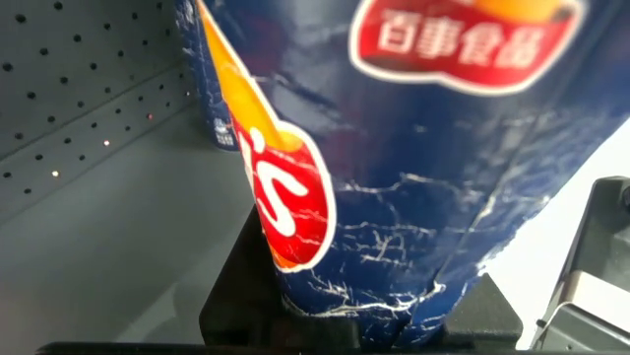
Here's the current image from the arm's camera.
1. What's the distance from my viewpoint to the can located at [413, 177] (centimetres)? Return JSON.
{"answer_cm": 4}
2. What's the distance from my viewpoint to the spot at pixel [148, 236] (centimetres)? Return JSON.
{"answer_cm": 29}
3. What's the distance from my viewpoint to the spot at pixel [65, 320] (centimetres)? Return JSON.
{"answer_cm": 24}
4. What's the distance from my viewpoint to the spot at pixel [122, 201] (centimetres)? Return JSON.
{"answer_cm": 30}
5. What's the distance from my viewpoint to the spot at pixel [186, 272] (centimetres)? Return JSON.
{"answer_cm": 27}
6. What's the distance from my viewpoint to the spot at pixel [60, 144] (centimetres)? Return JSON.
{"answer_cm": 28}
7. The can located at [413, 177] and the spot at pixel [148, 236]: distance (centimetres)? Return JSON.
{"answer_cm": 30}
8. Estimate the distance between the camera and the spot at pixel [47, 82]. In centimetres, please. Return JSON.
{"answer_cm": 25}
